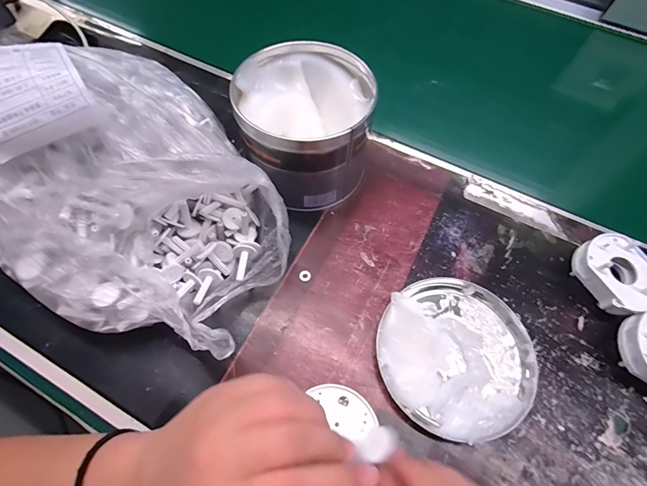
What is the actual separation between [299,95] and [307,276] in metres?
0.182

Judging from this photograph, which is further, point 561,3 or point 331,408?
point 561,3

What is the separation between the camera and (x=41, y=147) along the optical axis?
0.793 feet

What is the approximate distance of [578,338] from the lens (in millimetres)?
314

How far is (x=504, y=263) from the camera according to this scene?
0.347 m

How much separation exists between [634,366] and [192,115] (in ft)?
1.363

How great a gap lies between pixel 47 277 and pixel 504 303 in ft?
1.215

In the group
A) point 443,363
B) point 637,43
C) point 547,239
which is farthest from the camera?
point 637,43

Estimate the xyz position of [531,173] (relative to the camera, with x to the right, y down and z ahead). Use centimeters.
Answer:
(53.8, -18.0, 91.2)

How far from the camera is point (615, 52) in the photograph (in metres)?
0.581

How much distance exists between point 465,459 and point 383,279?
0.155 m

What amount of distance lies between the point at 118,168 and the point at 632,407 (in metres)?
0.442

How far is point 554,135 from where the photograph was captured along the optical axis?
2.612ft

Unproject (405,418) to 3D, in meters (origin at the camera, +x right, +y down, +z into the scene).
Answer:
(0.064, 0.137, 0.277)

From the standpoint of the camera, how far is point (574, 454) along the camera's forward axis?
0.271 meters

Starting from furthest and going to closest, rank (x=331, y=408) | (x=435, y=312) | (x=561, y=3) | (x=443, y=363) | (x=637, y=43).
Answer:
(x=561, y=3) > (x=637, y=43) > (x=435, y=312) > (x=443, y=363) > (x=331, y=408)

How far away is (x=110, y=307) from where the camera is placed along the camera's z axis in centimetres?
26.9

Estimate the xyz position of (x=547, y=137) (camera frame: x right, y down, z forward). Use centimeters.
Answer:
(50.9, -24.0, 80.3)

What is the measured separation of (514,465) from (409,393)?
0.093 meters

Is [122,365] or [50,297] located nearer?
[50,297]

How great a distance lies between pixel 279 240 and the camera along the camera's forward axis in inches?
11.88

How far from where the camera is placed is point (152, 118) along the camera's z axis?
10.55 inches
